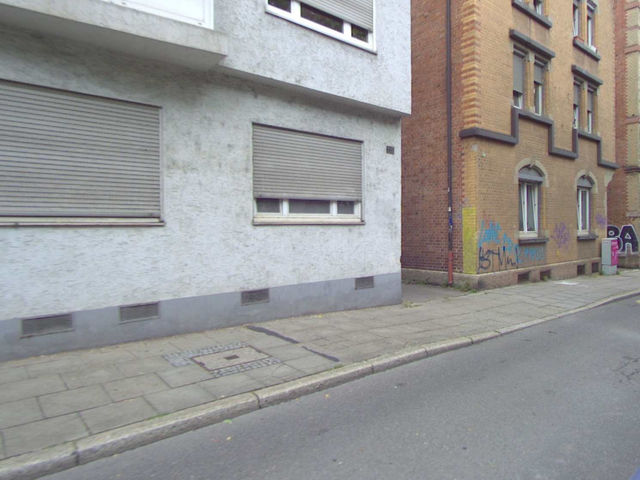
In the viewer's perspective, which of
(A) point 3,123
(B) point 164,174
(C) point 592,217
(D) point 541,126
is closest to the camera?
(A) point 3,123

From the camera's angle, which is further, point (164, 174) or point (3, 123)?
point (164, 174)

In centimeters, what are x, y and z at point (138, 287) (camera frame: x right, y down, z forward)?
(-237, 60, 566)

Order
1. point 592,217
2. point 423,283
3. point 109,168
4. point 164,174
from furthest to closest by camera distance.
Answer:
point 592,217, point 423,283, point 164,174, point 109,168

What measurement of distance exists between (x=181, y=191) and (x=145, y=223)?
65 centimetres

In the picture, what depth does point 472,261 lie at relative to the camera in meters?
11.0

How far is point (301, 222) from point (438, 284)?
229 inches

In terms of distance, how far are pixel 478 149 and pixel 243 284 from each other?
24.1 ft

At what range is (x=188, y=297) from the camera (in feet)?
20.0

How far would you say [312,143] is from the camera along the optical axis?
7.47 metres

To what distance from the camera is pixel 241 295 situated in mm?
6590

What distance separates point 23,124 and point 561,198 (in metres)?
14.4

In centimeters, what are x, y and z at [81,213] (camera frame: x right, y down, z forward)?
(-291, -31, 528)

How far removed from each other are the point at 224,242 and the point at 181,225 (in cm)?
70

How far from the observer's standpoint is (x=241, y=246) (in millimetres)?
6591

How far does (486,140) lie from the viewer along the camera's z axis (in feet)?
36.1

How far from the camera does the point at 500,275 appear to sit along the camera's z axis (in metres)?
11.4

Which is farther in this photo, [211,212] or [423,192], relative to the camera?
[423,192]

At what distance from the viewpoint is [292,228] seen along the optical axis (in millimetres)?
7203

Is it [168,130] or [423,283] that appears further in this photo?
[423,283]

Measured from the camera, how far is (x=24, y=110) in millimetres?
4853

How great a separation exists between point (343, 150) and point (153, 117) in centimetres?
342

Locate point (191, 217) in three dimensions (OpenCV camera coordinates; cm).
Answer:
(-182, -31, 611)
